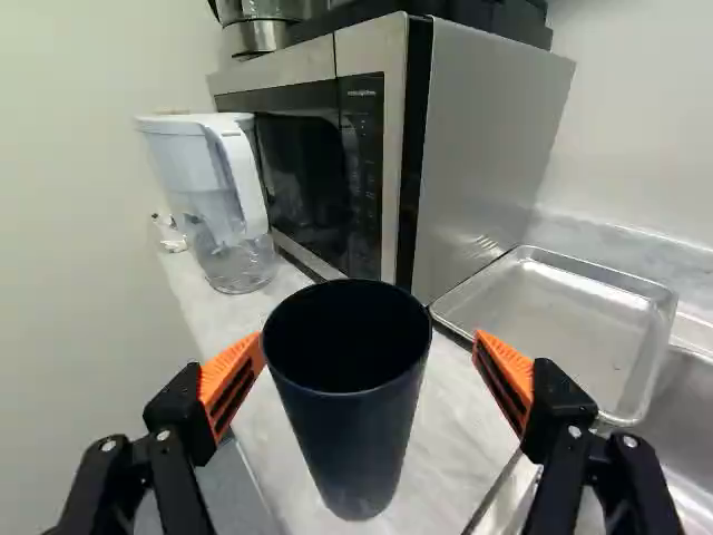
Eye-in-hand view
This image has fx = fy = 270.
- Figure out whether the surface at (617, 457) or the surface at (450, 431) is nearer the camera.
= surface at (617, 457)
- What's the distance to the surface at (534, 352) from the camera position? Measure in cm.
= 33.0
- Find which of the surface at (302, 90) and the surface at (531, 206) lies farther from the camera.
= surface at (531, 206)
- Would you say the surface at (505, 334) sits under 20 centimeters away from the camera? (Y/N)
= N
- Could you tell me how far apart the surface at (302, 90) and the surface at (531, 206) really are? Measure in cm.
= 44.3
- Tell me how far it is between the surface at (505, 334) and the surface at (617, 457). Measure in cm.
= 27.8
